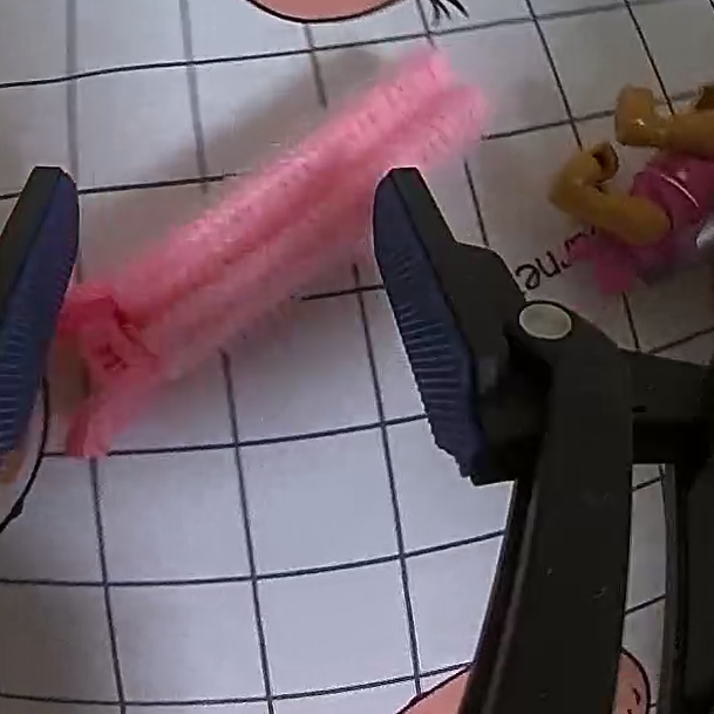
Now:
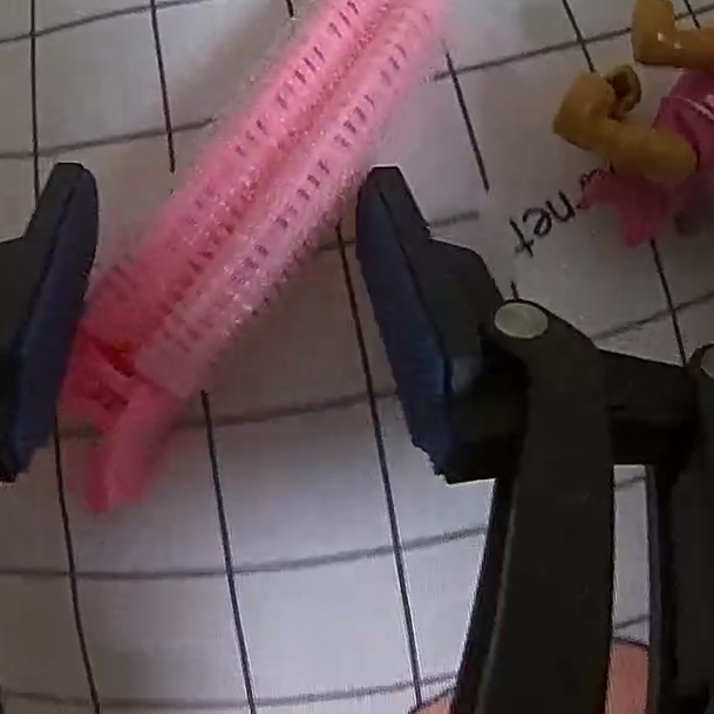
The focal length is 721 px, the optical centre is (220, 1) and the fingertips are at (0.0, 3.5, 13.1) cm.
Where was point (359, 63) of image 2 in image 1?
[376, 128]
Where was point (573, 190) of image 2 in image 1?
[559, 250]
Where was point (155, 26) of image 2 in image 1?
[191, 81]
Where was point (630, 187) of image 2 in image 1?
[608, 247]
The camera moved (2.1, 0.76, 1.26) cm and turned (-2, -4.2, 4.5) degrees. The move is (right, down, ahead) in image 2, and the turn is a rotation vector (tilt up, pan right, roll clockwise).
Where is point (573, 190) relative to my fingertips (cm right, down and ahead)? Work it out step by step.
Match in image 1: (559, 250)
Lens distortion: too large to triangulate
Estimated depth ≈ 12.1 cm
Right of the camera ≈ 6.7 cm
Down from the camera ≈ 3.6 cm
From the fingertips = (right, down, depth) - fingertips = (6.7, 3.6, 12.1) - (0.0, 3.5, 13.1) = (6.7, 0.1, -1.0) cm
Would closing now pinch that exact spot? no
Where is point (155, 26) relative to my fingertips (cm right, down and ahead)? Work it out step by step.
Match in image 1: (191, 81)
Lens distortion: small
Corrected for the turn = (191, 81) rotated by (2, 4.2, -4.5) degrees = (249, 56)
Disparity in x = 249 - 155 = 94 px
Pixels from centre = 249 - 220 = 29 px
Depth = (focal length × move right - pixels from centre × move ahead) / disparity = (721 × 2.1 - 29 × 1.26) / 94 = (1514.1 - 36.54) / 94 = 1477.56 / 94 = 15.7 cm
Right of the camera = (x - centre x) × depth / focal length = (155 - 220) × 15.7 / 721 = -1.4 cm
Down from the camera = (y - centre y) × depth / focal length = (26 - 1) × 15.7 / 721 = 0.5 cm
From the fingertips = (right, down, depth) - fingertips = (-1.4, 0.5, 15.7) - (0.0, 3.5, 13.1) = (-1.4, -3.0, 2.6) cm
Would closing now pinch that exact spot? no
